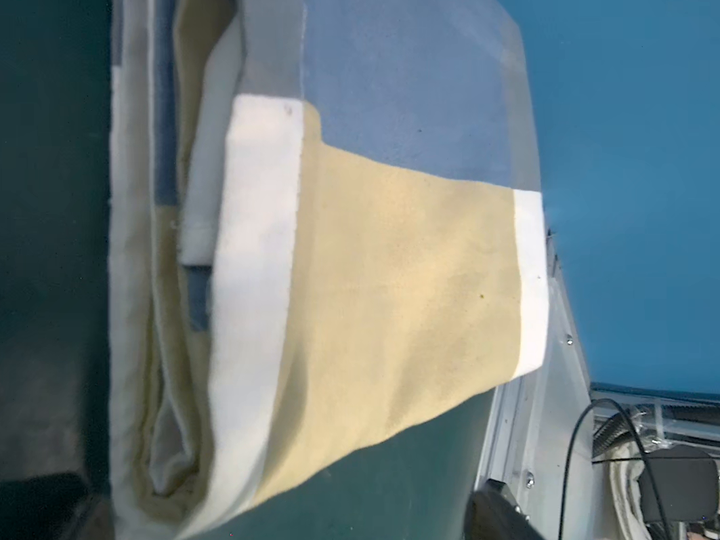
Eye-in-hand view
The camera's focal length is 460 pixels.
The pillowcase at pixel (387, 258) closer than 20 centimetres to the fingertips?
yes

